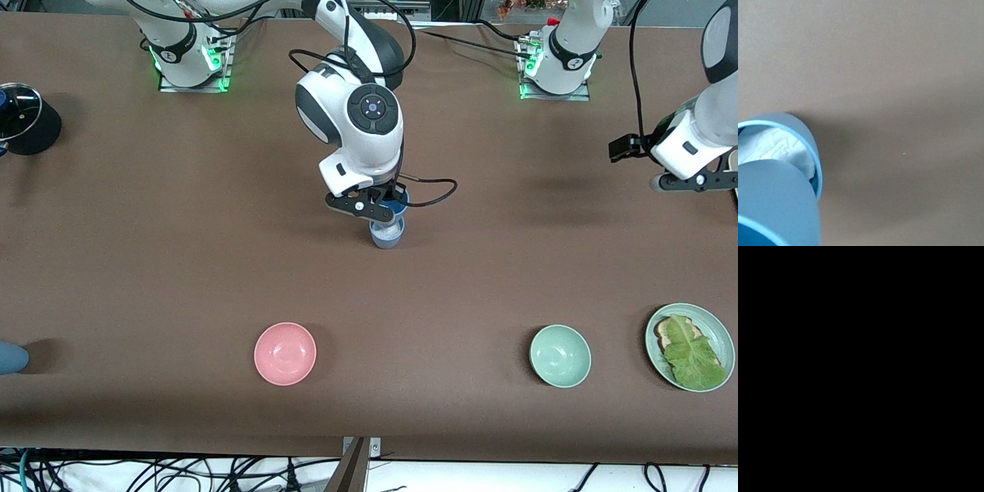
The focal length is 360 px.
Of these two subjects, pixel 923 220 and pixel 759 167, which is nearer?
pixel 759 167

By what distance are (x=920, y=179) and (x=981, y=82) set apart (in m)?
0.10

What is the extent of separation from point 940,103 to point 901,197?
3.81 inches

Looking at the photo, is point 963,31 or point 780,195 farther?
point 963,31

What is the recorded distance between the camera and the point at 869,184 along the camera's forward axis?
340mm

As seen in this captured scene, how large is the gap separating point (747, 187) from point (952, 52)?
0.24 metres

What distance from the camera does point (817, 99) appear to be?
12.70 inches

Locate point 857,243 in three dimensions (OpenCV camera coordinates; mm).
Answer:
(-3, 120, 350)

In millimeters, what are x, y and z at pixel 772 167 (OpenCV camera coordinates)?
(-47, 23, 186)

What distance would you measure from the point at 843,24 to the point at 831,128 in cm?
9.2

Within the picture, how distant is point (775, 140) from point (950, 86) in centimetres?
16.3

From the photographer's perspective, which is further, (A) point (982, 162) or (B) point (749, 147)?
(A) point (982, 162)

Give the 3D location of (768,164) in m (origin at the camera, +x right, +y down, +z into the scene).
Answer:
(-0.049, 0.022, 0.187)

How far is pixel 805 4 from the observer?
1.010 ft

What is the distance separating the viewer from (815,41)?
1.029 ft

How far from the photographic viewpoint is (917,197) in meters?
0.35

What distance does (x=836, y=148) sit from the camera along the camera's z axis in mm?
332

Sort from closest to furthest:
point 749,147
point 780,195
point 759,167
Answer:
point 780,195
point 759,167
point 749,147

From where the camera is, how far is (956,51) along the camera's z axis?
0.33 m

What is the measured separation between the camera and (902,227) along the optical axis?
1.152ft

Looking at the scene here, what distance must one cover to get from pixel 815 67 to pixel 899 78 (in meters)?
0.08

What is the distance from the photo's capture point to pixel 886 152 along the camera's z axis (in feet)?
1.10

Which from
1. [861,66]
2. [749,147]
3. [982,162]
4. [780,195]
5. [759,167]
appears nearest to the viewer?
[780,195]
